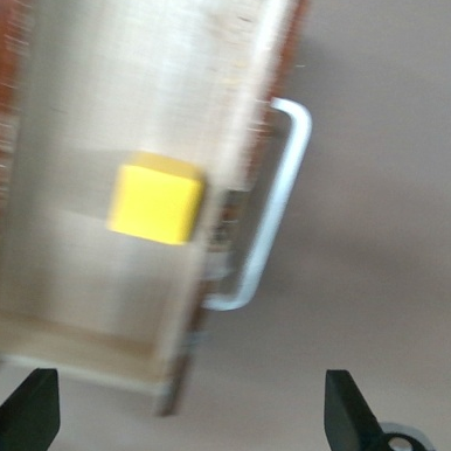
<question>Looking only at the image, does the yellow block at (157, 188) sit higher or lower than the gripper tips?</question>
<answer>higher</answer>
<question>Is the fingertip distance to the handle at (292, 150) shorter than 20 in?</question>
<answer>yes</answer>
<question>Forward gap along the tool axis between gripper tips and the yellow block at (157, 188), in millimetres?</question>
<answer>about 142 mm</answer>
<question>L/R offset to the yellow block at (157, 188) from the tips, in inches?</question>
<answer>left: 1.3 in</answer>
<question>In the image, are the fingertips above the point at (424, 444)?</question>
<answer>yes</answer>
